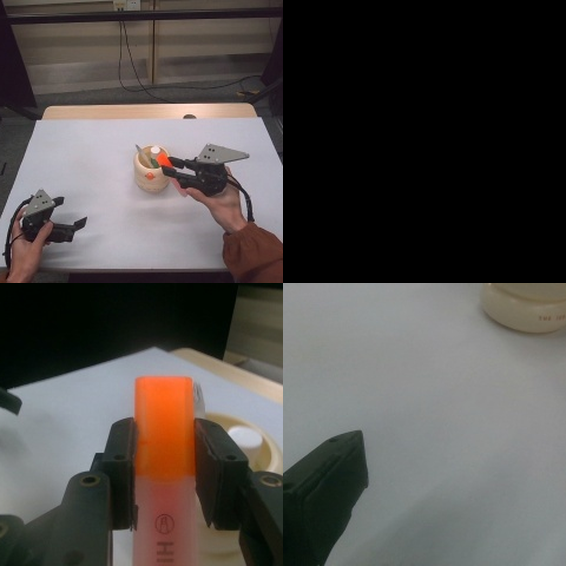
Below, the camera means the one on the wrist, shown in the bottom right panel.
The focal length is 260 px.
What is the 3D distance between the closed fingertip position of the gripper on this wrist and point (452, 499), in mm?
45

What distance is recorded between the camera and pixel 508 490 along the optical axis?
14.2 cm

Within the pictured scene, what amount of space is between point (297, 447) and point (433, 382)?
0.101m

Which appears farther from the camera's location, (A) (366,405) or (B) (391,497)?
(A) (366,405)

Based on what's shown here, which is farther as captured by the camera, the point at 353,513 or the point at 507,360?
the point at 507,360

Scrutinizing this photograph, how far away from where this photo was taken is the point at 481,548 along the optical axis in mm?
123

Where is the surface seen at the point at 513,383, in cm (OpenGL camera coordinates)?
(7.2, 3.3, -19.8)

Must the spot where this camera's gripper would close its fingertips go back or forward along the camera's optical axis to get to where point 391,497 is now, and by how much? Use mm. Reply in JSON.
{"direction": "forward", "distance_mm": 31}

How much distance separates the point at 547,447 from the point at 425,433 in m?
0.081

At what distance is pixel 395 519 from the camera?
13.5 cm

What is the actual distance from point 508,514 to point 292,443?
134 millimetres

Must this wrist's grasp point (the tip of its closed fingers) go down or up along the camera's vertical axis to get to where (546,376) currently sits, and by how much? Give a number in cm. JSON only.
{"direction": "up", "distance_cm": 4.8}

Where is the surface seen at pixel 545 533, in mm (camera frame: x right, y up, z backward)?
(63, -57, -126)

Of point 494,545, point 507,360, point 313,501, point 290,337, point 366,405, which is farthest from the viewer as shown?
point 290,337

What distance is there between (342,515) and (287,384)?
15.5cm

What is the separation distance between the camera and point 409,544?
127 millimetres

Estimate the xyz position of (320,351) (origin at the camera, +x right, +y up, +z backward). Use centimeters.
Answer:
(-8.6, 6.1, -22.5)

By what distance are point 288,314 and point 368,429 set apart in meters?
0.171

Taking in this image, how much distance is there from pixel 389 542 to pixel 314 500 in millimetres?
75

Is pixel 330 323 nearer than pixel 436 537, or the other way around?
pixel 436 537

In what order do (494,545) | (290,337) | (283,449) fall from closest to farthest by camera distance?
(494,545) < (283,449) < (290,337)

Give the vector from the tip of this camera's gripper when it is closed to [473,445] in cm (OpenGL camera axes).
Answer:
(0.8, -0.6, -5.1)

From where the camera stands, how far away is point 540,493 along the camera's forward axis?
0.459 feet

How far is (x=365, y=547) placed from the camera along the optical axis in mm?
127

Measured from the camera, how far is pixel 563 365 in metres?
0.213

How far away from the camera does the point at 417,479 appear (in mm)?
149

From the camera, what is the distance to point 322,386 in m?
0.199
